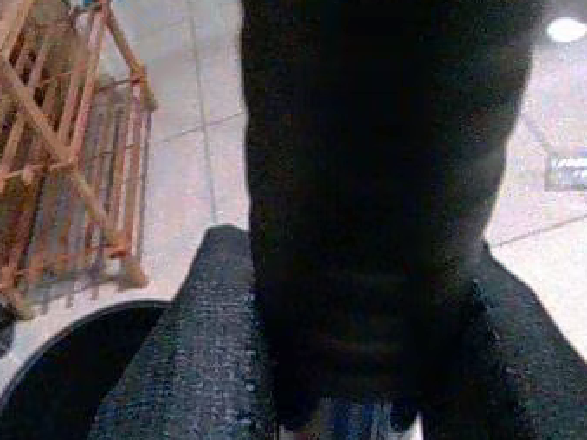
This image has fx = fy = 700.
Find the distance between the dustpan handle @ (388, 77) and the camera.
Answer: ~5.5 centimeters
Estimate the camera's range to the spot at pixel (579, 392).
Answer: ~6.5 centimeters
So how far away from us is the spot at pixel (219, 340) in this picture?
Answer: ~6.9 centimeters
